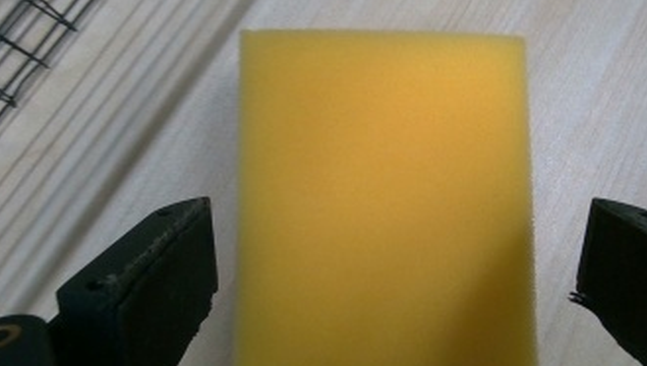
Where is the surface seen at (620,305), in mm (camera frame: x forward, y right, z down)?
(77, 57, 24)

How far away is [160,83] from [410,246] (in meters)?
0.09

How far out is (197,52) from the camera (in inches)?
5.29

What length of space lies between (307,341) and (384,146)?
1.88 inches

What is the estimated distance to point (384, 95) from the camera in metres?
0.10

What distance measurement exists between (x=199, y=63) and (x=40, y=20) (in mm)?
48

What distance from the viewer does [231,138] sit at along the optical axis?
0.13 m

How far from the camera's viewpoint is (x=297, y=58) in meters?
0.10

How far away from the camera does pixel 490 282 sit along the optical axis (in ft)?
0.32

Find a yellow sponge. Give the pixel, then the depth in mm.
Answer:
[386,227], 98 mm

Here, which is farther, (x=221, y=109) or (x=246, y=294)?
(x=221, y=109)

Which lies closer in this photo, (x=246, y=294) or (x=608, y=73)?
(x=246, y=294)

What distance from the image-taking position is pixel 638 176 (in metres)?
0.13

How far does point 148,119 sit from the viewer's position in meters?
0.13

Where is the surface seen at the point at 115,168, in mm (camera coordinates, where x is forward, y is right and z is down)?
(131, -61, -4)

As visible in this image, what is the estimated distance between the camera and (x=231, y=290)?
127mm

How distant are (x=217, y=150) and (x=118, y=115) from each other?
31 millimetres
